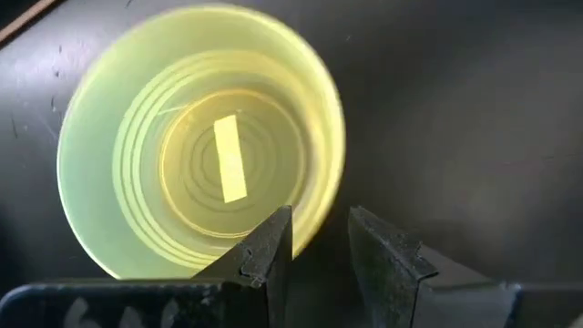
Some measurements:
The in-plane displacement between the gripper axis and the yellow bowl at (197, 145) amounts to six centimetres left and one centimetre up.
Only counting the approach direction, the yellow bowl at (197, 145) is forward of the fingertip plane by five centimetres.
